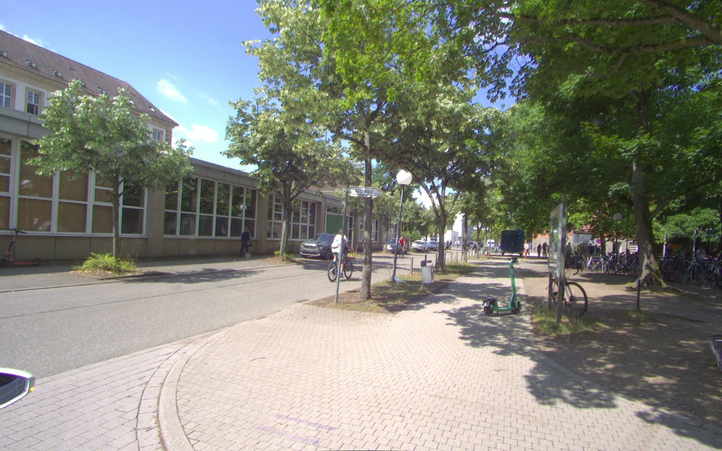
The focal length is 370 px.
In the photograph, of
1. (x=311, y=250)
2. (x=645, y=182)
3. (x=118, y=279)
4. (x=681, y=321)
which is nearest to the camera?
(x=681, y=321)

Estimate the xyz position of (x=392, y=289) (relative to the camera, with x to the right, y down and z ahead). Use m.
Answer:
(0.92, 1.66, 11.09)

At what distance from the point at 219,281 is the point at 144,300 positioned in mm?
3685

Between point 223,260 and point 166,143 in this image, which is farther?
point 223,260

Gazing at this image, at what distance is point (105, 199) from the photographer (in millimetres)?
15100

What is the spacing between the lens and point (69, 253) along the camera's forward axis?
45.0 feet

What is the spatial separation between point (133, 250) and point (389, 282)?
11.3 m

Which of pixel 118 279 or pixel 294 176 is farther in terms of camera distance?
pixel 294 176

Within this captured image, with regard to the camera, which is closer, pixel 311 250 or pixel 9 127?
pixel 9 127

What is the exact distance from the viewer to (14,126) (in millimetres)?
11729

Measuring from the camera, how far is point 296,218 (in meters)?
28.1

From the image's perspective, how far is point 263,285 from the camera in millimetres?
11295

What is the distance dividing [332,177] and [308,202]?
11703 millimetres

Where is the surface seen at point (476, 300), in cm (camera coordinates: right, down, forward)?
(301, 172, 965)

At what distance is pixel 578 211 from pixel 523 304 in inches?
1508

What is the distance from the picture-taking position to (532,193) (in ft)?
81.1

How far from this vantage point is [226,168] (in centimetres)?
2025

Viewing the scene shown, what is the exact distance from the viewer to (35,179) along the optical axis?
42.1ft

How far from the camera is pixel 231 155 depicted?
1826cm

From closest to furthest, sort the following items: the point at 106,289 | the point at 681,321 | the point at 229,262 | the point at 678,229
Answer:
the point at 681,321 → the point at 106,289 → the point at 229,262 → the point at 678,229

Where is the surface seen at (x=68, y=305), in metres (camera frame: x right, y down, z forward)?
(-5.73, 1.37, 7.23)

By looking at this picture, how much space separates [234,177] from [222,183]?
1732 millimetres

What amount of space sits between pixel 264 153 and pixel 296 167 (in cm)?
218
